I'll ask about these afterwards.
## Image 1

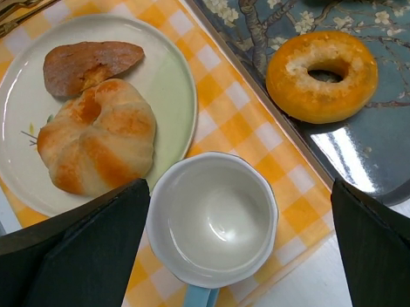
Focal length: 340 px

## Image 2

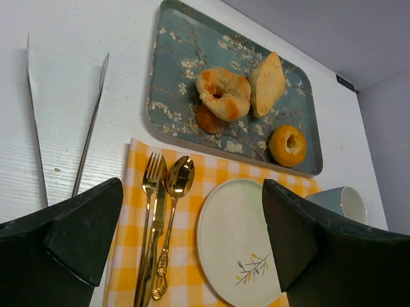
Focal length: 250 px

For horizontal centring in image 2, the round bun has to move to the left.
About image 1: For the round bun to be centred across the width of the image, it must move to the right.
